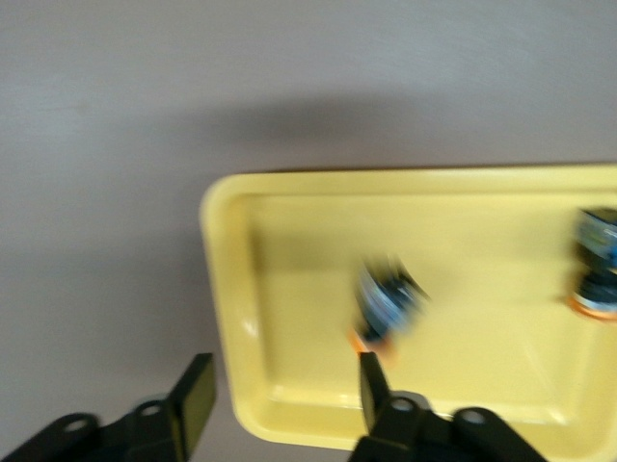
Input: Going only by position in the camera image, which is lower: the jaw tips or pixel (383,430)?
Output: Pixel (383,430).
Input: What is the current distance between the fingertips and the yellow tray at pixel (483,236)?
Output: Roughly 19.7cm.
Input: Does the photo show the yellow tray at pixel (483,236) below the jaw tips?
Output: No.
